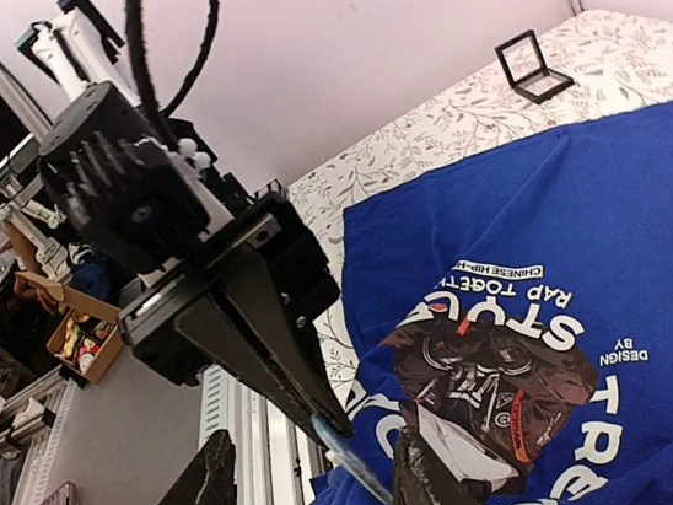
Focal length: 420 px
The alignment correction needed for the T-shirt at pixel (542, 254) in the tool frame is 20.2 centimetres right and 6.9 centimetres down.
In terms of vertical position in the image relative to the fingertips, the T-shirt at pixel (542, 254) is further up.
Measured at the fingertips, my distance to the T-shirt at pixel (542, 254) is 30.8 centimetres.
